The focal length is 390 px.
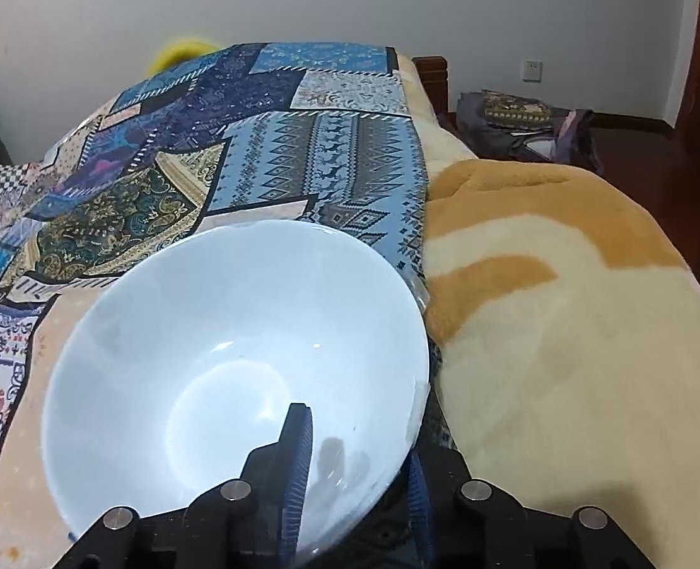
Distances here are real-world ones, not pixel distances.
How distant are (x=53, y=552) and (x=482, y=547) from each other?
17.3cm

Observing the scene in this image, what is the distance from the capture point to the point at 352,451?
0.13m

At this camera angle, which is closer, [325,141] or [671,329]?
[671,329]

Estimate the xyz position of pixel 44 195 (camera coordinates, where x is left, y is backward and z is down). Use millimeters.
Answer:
(517, -502, -167)

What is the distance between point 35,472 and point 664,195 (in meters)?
1.82

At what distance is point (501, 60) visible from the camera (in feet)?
4.06

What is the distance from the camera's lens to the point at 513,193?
0.520 ft

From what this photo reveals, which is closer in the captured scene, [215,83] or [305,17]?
[215,83]

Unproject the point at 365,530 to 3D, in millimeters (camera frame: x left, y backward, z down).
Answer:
(-5, -107, 79)

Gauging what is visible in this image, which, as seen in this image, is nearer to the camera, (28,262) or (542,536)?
(542,536)

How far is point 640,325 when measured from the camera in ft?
0.34

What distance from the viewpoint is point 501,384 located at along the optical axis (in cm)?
11.3

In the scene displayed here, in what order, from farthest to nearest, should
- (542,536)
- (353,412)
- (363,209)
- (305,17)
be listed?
(305,17), (363,209), (353,412), (542,536)

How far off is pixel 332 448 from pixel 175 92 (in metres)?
0.60

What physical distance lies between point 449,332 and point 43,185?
723 millimetres

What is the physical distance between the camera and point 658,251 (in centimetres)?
11.9

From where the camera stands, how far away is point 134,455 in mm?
129

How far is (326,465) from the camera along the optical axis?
13.1cm

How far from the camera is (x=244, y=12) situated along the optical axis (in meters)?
1.02

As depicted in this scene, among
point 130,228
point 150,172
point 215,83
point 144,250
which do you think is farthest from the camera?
point 215,83

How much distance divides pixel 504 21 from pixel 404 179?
53.23 inches

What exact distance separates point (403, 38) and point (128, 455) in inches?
56.15

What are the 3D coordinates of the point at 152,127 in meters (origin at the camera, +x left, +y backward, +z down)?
(0.270, -0.460, -0.224)
